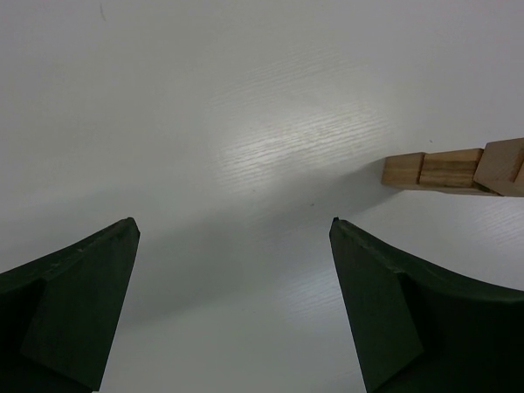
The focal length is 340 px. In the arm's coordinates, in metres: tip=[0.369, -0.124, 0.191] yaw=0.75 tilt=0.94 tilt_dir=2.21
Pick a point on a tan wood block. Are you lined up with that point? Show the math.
Tan wood block: at (501, 162)
Where the gripper would land, going straight down: (213, 214)
Error right in the image ≈ 0.181 m
Error up in the image ≈ 0.035 m
Image right, in the arm's axes = (cos(yaw), sin(yaw)) = (cos(0.75), sin(0.75)) = (0.732, 0.682)
Image up, in the arm's axes = (-sin(yaw), cos(yaw)) = (-0.682, 0.732)
Move = error right × image right + error up × image up = 0.181 × (0.732, 0.682) + 0.035 × (-0.682, 0.732) = (0.109, 0.149) m
New position = tip + move = (0.369, -0.124) + (0.109, 0.149) = (0.478, 0.025) m
Distance to move = √(0.109² + 0.149²) = 0.185 m
Lined up (within 0.02 m)? 0.185 ≥ 0.02, so no
